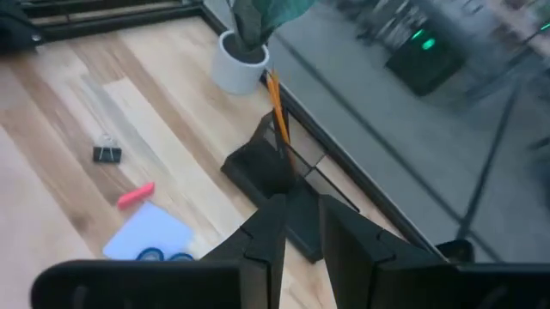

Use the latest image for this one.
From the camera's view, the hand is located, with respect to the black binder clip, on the right.
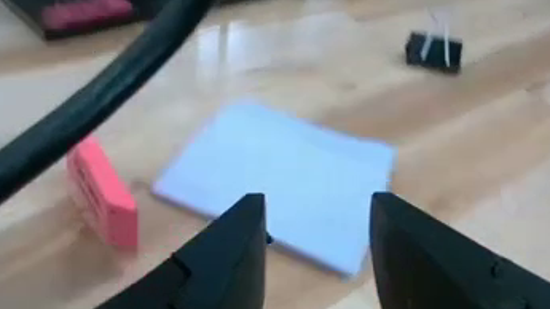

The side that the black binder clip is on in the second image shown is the right.
